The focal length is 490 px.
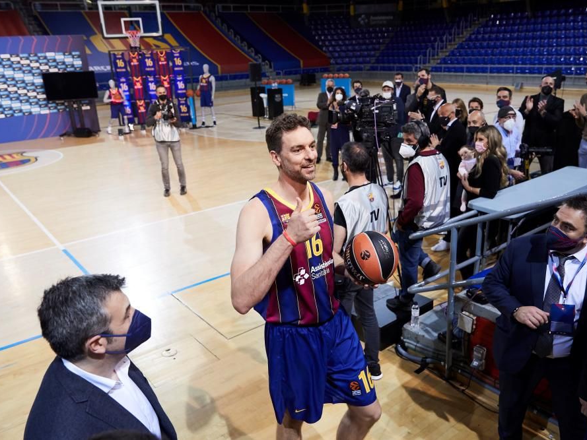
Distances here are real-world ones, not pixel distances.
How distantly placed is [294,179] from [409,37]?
31152 mm

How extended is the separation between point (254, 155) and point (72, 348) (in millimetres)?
10824

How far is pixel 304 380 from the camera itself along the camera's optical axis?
2648 millimetres

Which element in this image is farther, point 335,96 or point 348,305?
point 335,96

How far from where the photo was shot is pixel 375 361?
395 centimetres

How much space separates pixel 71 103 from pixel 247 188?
31.5 feet

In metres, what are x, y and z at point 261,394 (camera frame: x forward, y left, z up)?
(3.93, 0.26, -1.42)

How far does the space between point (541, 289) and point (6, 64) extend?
17.4m

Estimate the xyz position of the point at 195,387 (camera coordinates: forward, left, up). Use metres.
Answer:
(4.08, 0.82, -1.40)

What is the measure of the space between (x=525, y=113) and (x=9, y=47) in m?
15.3

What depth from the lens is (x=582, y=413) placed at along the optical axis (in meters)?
2.62

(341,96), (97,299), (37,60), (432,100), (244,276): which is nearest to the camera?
(97,299)

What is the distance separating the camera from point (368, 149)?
17.4 ft

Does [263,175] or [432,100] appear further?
[263,175]

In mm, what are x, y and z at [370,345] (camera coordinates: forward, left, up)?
(3917, -619, -1014)

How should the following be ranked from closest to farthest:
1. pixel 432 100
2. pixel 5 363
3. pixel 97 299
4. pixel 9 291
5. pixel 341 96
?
pixel 97 299, pixel 5 363, pixel 9 291, pixel 432 100, pixel 341 96

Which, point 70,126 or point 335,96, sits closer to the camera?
point 335,96

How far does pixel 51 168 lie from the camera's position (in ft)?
39.8

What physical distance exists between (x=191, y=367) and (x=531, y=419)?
2766 millimetres

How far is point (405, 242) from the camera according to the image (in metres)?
4.79

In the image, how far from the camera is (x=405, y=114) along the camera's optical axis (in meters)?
9.68

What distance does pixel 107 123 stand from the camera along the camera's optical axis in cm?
1891

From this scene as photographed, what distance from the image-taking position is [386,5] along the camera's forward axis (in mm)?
30101
